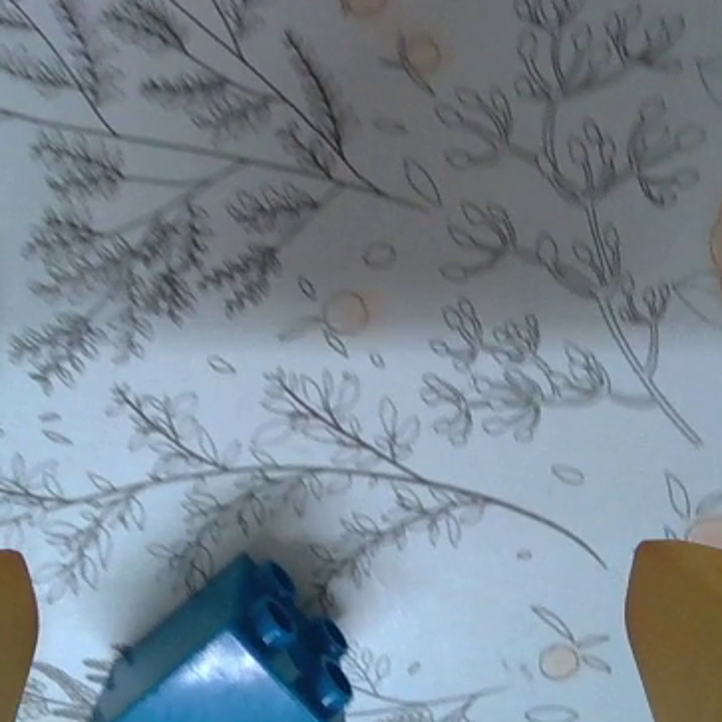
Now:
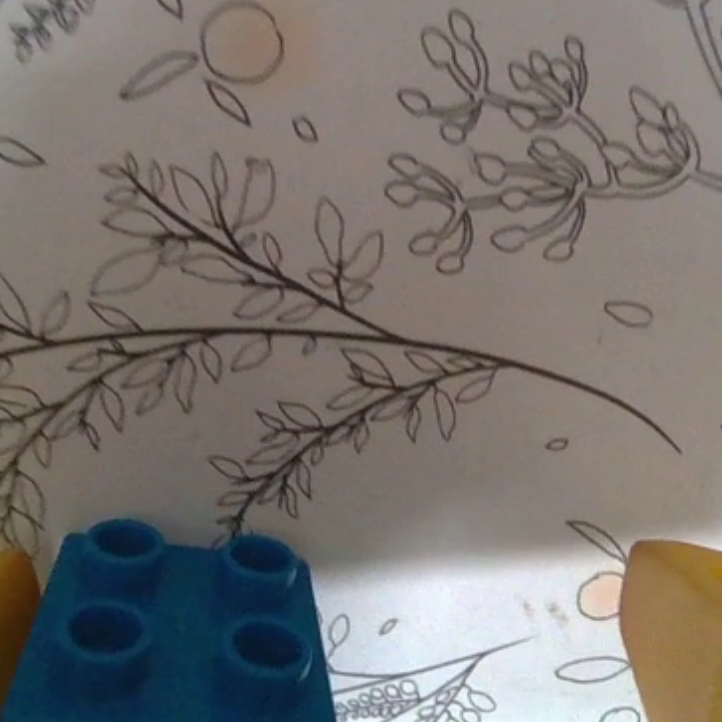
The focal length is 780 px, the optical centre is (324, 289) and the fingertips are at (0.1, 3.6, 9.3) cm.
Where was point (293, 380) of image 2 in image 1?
[362, 502]
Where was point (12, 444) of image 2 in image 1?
[199, 528]
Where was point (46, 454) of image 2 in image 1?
[217, 535]
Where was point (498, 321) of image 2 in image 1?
[486, 475]
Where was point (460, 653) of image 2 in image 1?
[461, 693]
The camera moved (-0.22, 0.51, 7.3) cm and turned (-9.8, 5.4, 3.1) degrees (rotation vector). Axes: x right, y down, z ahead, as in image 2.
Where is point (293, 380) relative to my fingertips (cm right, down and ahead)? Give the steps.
Same point in image 1: (362, 502)
Lens distortion: small, but the shift is too small to rely on once the turn is undone
Depth ≈ 9.7 cm
Right of the camera = (x - centre x) · depth / focal length = (293 - 324) · 9.7 / 780 = -0.4 cm
Down from the camera = (y - centre y) · depth / focal length = (380 - 289) · 9.7 / 780 = 1.1 cm
Offset = (right, down, depth) - fingertips = (-0.4, 1.1, 9.7) - (0.1, 3.6, 9.3) = (-0.5, -2.5, 0.4) cm
Is that point where the fingertips would close? no
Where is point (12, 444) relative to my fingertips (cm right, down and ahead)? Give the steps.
Same point in image 1: (199, 528)
Lens distortion: small
Without the rotation = (199, 528) rotated by (9.8, -5.4, -3.1) degrees = (138, 399)
Shift in x = 138 - 12 = 126 px
Pixels from centre = 138 - 324 = -186 px
Depth = (focal length · move right - pixels from centre · move ahead) / shift = (780 · (-0.22) - (-186) · 7.3) / 126 = (-171.6 - (-1357.8)) / 126 = 1186.2 / 126 = 9.4 cm
Right of the camera = (x - centre x) · depth / focal length = (12 - 324) · 9.4 / 780 = -3.8 cm
Down from the camera = (y - centre y) · depth / focal length = (444 - 289) · 9.4 / 780 = 1.9 cm
Offset = (right, down, depth) - fingertips = (-3.8, 1.9, 9.4) - (0.1, 3.6, 9.3) = (-3.9, -1.7, 0.1) cm
Is that point where the fingertips would close? maybe
